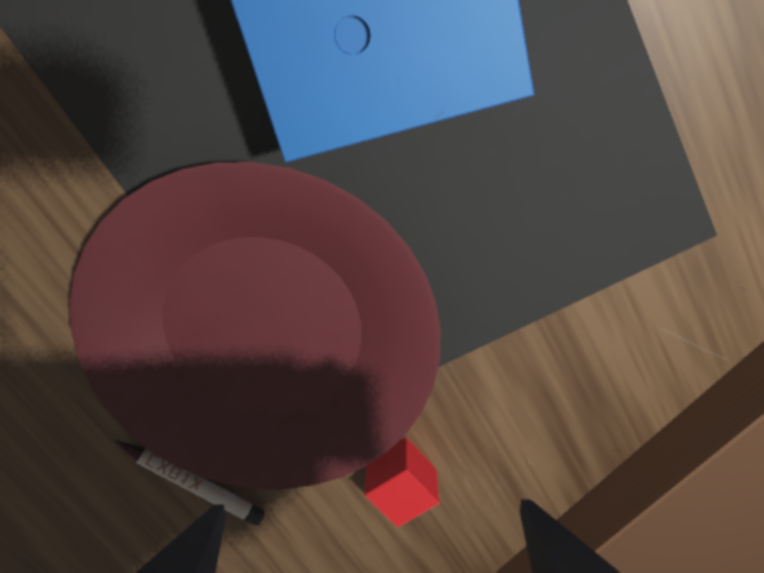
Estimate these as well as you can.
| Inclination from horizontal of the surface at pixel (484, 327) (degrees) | 0 deg |
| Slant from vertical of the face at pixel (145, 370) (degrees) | 67 deg |
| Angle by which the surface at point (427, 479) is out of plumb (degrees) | 1 deg |
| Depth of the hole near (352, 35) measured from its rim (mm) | 3 mm |
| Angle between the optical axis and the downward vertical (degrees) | 24 deg |
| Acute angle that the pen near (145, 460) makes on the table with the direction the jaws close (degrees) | 36 deg |
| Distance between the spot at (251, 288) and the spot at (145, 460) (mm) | 113 mm |
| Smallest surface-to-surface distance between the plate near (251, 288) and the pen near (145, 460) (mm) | 18 mm |
